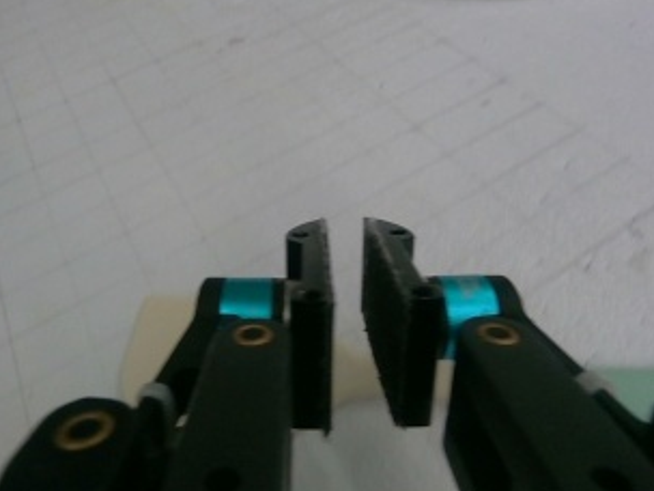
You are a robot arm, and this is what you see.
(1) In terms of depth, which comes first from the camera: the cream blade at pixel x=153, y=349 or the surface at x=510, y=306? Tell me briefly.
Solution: It's the surface at x=510, y=306.
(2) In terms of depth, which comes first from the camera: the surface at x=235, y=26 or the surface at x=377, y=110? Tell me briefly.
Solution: It's the surface at x=377, y=110.
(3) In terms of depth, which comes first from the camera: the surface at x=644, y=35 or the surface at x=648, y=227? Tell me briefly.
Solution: It's the surface at x=648, y=227.
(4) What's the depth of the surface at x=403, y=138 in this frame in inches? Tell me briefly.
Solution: Depth: 7.4 inches.
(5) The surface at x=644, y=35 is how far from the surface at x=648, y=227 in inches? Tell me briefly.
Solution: 4.3 inches or so.
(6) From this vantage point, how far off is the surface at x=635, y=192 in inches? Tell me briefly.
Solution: The depth is 6.5 inches.
